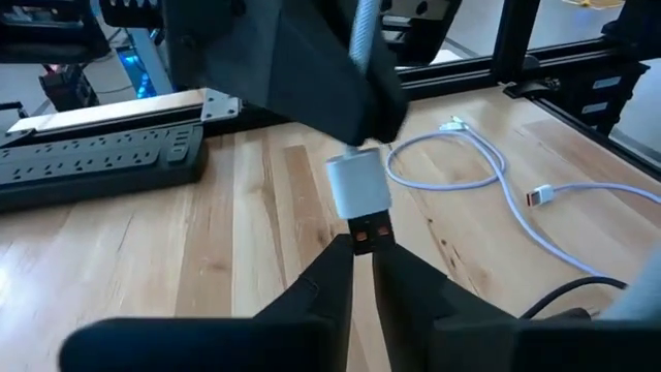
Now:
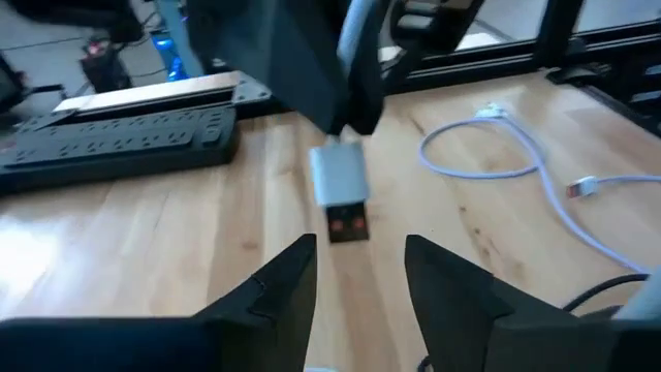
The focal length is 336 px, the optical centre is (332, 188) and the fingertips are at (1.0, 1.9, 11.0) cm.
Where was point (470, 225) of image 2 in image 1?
[437, 236]
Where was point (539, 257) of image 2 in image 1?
[503, 266]
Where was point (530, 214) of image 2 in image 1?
[493, 223]
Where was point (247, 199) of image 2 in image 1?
[216, 219]
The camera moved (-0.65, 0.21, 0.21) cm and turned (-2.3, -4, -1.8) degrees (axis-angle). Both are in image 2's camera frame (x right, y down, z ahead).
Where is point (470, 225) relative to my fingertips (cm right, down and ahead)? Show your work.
Match in image 1: (437, 236)
Lens distortion: small
Corrected for the turn = (437, 236) rotated by (2.3, 4, 1.8) degrees = (461, 227)
Disparity in x = 461 − 470 = -9 px, too small to triangulate
Estimated depth ≈ 28.1 cm
Right of the camera = (x − centre x) × depth ÷ focal length = (470 − 332) × 28.1 ÷ 336 = 11.5 cm
Down from the camera = (y − centre y) × depth ÷ focal length = (225 − 188) × 28.1 ÷ 336 = 3.1 cm
Offset = (right, down, depth) − fingertips = (11.5, 3.1, 28.1) − (1.0, 1.9, 11.0) = (10.5, 1.2, 17.1) cm
Would closing now pinch that exact spot? no
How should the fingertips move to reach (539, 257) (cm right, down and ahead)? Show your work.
Match in image 1: (503, 266)
Lens distortion: small
Corrected for the turn = (503, 266) rotated by (2.3, 4, 1.8) degrees = (529, 260)
Disparity in x = 529 − 539 = -10 px
Pixels from centre = 529 − 332 = 197 px
Depth = (focal length × move right − pixels from centre × move ahead) ÷ disparity = (336 × (-0.65) − 197 × 0.21) ÷ (-10) = (-218.4 − 41.37) ÷ (-10) = -259.77 ÷ (-10) = 26.0 cm
Right of the camera ≈ 16.2 cm
Down from the camera ≈ 5.4 cm
Offset = (right, down, depth) − fingertips = (16.2, 5.4, 26.0) − (1.0, 1.9, 11.0) = (15.2, 3.5, 15.0) cm
Would closing now pinch that exact spot? no
